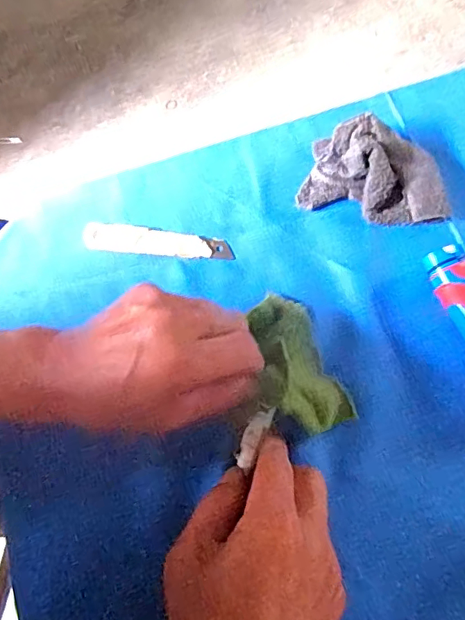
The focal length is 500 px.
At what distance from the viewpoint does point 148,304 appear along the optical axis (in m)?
0.29

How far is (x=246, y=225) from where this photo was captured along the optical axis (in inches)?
15.93

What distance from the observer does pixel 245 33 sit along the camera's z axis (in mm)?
1376

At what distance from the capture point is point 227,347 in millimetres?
284

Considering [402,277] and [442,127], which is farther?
[442,127]

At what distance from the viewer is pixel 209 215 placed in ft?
1.33

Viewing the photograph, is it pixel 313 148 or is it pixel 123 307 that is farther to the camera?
pixel 313 148

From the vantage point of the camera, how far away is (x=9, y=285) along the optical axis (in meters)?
0.38

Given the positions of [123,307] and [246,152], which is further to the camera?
[246,152]

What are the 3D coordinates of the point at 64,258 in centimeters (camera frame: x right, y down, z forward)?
(-13.3, -4.1, 39.2)

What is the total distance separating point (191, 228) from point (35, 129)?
1058 millimetres

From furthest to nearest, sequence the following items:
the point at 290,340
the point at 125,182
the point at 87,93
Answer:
the point at 87,93
the point at 125,182
the point at 290,340

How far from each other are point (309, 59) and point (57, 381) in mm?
1285

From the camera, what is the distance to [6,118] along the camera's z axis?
49.71 inches

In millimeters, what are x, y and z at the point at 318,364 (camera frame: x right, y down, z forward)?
(59, 37, 336)

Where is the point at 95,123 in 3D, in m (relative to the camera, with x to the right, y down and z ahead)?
(-0.351, -0.479, 1.270)

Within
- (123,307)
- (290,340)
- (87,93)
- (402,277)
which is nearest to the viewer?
(123,307)

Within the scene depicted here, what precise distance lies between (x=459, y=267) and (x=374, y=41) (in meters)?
1.25

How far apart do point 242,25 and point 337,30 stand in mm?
264

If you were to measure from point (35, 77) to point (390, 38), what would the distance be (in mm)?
954

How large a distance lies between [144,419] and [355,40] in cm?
138.9

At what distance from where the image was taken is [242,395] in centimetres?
30.8

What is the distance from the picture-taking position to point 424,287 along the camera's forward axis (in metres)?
0.37
